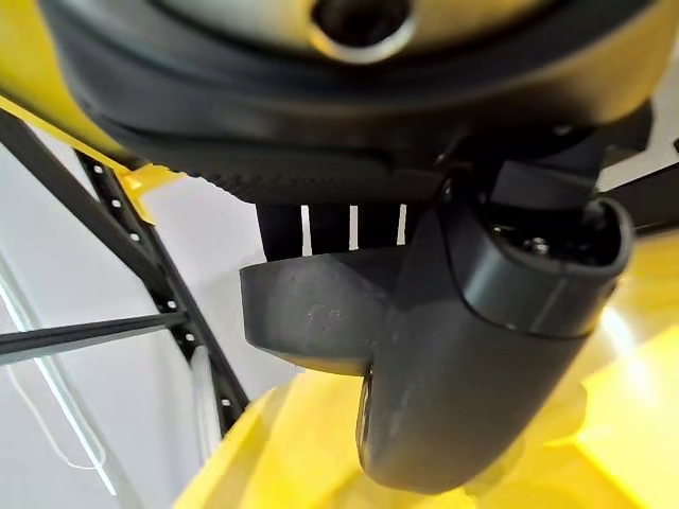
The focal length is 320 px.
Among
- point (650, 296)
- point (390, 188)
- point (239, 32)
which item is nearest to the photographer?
point (239, 32)

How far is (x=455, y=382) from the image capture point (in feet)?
0.215

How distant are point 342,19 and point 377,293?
0.187ft

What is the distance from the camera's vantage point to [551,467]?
0.315 feet

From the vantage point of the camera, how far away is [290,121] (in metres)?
0.053

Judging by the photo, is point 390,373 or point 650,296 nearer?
point 390,373

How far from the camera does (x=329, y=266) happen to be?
0.088m

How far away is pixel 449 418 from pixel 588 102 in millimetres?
65

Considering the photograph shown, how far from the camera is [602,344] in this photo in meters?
0.115

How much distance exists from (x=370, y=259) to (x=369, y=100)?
0.042m

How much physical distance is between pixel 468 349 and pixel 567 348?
0.058ft

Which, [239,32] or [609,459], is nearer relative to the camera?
[239,32]

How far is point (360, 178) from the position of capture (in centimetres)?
6.7

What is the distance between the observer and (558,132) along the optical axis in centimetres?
5.4

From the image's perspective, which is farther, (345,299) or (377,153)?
(345,299)

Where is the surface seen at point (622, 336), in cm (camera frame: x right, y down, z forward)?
(9.6, 2.5, 11.5)

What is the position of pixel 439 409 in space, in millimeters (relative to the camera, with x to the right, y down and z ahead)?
(19, 31, 71)

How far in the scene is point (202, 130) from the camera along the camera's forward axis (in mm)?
56

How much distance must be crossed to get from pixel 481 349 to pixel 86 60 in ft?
0.263

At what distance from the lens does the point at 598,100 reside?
5.0 centimetres

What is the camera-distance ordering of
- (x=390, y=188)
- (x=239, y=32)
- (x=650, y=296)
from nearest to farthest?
(x=239, y=32), (x=390, y=188), (x=650, y=296)

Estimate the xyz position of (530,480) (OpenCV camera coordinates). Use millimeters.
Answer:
(53, 64, 96)
